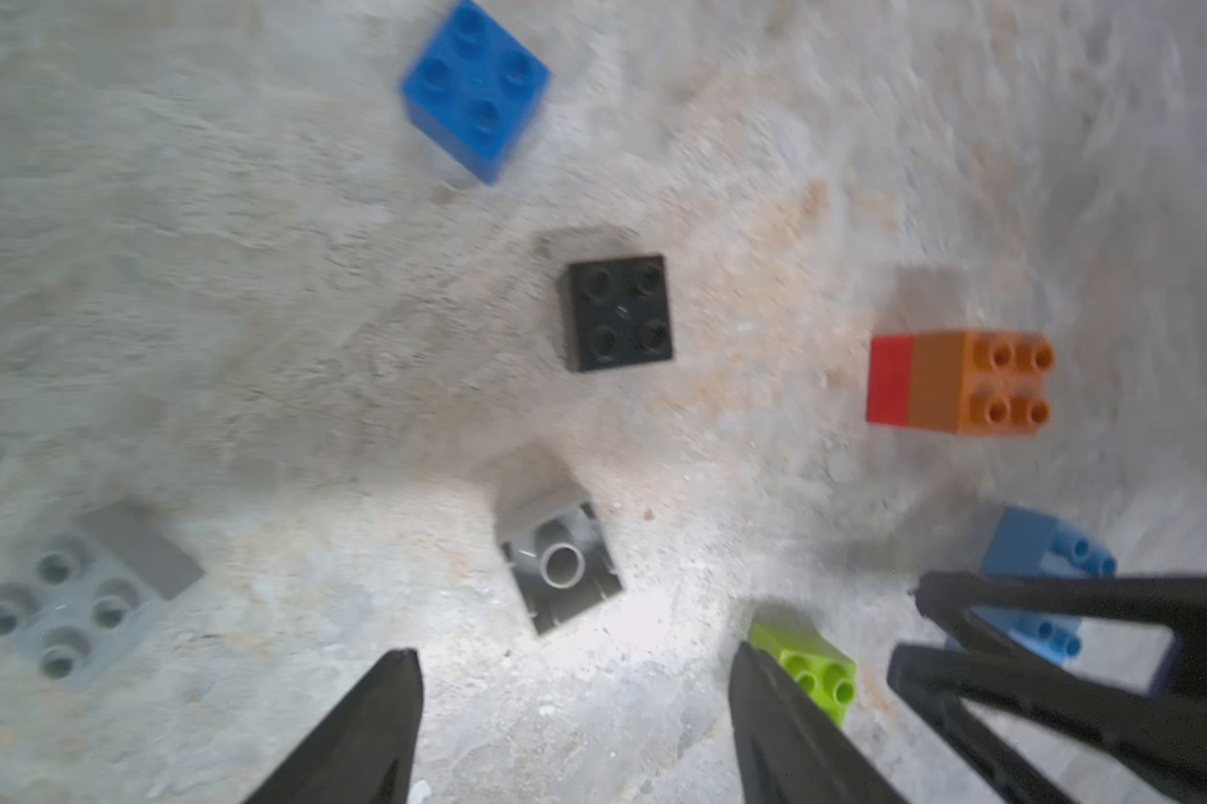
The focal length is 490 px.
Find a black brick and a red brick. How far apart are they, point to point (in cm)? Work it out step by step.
Black brick: at (619, 314), depth ~ 14.5 cm
Red brick: at (890, 383), depth ~ 17.3 cm
Difference in the image plane ~ 10.1 cm
Depth difference = 17.3 - 14.5 = 2.8 cm
Straight-line distance = sqrt(difference in the image plane**2 + depth difference**2) = sqrt(10.1**2 + 2.8**2) = 10.5 cm
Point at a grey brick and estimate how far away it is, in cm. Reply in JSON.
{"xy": [83, 597], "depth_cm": 12.1}
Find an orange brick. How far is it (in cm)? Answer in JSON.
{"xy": [981, 383], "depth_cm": 14.9}
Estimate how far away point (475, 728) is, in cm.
16.0
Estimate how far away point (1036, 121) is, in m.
0.192
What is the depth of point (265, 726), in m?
0.148
